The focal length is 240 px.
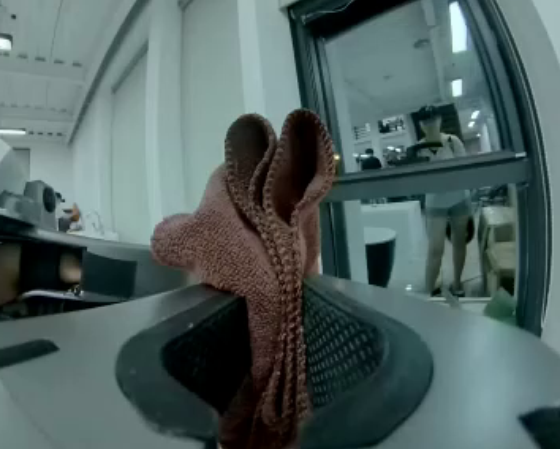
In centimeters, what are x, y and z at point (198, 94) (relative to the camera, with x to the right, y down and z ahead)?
(-49.5, -75.3, 122.5)

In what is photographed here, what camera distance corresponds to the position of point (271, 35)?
0.70 metres

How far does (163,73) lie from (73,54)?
203.3 centimetres

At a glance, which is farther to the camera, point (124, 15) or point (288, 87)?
point (124, 15)

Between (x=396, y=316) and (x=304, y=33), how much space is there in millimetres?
1127

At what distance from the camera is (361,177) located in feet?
2.71

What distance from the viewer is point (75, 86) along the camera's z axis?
7.737 feet

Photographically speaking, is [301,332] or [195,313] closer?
[195,313]

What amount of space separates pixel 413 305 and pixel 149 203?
1.63m

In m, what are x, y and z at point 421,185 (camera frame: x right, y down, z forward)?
(0.463, -0.108, 0.708)

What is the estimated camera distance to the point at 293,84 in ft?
2.69

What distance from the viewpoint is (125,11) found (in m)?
1.27

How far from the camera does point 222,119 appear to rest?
112.6 centimetres

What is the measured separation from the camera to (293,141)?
10.0 cm

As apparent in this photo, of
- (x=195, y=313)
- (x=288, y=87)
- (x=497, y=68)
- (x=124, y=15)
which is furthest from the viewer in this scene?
(x=124, y=15)

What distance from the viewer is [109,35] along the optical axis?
59.48 inches

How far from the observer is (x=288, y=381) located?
0.10m

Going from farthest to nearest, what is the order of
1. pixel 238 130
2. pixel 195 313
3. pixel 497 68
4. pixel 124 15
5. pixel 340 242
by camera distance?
pixel 124 15 > pixel 340 242 > pixel 497 68 > pixel 238 130 > pixel 195 313

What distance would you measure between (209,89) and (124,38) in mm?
1577

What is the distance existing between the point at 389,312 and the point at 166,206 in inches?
58.83

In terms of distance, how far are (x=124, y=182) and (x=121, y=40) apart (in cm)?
147.7

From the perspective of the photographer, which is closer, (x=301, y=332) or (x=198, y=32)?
(x=301, y=332)

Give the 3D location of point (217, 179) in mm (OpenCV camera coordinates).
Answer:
(-29, -20, 105)
